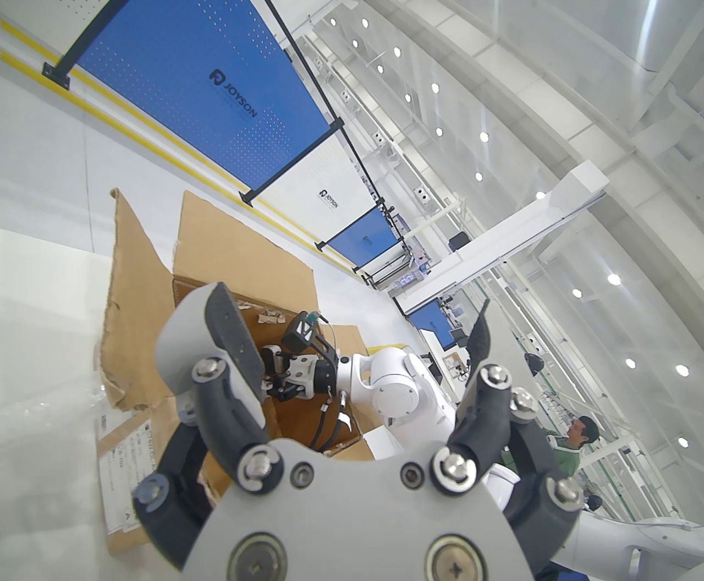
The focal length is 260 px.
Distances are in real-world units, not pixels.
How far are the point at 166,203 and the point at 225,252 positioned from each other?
160.4 centimetres

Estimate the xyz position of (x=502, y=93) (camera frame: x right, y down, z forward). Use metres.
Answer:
(3.064, -4.196, 5.313)

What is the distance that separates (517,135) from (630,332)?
4867 millimetres

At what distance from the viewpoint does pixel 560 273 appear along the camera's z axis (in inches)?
247.35

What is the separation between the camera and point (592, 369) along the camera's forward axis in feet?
19.23

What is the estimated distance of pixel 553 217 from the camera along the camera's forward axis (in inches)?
194.70

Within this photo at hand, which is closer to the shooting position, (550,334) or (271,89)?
(271,89)

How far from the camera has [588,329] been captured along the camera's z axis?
19.862 ft

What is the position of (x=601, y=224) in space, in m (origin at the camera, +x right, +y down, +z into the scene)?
(4.765, -1.300, 4.855)

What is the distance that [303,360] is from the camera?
1.502 feet

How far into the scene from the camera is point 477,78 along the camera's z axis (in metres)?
5.58

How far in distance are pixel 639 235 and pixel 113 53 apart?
273.94 inches

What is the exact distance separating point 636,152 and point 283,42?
6.04m

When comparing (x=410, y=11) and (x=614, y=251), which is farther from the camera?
(x=410, y=11)

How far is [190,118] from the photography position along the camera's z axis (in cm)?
175.0

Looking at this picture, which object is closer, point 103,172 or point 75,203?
point 75,203

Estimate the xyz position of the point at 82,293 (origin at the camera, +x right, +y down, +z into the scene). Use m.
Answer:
(-0.372, 0.003, 0.334)

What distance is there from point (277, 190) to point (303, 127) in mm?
696

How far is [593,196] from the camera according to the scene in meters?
4.07

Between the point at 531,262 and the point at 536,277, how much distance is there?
0.40 metres

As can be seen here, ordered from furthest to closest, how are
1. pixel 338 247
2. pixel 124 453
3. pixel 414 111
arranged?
1. pixel 414 111
2. pixel 338 247
3. pixel 124 453

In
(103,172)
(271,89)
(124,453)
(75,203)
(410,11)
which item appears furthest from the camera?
(410,11)

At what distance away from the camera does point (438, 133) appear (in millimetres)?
7069
